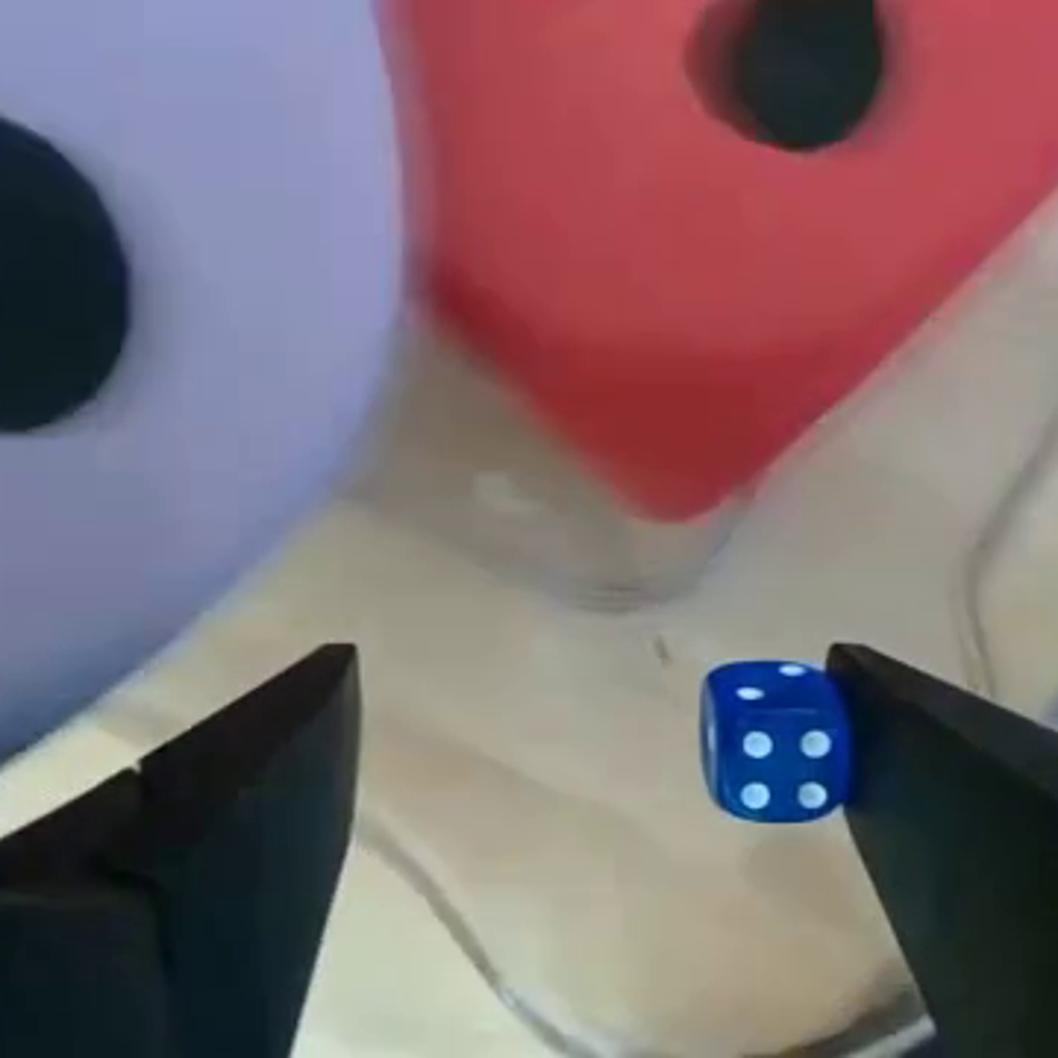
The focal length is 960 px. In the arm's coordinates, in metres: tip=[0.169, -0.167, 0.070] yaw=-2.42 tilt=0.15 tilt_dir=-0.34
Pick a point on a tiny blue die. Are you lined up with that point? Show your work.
Tiny blue die: at (777, 739)
Going straight down, the gripper lands at: (600, 525)
Gap right in the image ≈ 0.016 m
Gap up in the image ≈ 0.002 m
Image right, in the arm's axes = (cos(yaw), sin(yaw)) = (cos(-2.42), sin(-2.42)) = (-0.751, -0.661)
Image up, in the arm's axes = (-sin(yaw), cos(yaw)) = (0.661, -0.751)
Move = gap right * image right + gap up * image up = 0.016 * (-0.751, -0.661) + 0.002 * (0.661, -0.751) = (-0.011, -0.012) m
New position = tip + move = (0.169, -0.167) + (-0.011, -0.012) = (0.158, -0.179) m
Length of the move = sqrt((-0.011)^2 + (-0.012)^2) = 0.016 m
Lined up (within 0.02 m)? 0.016 < 0.02, so yes
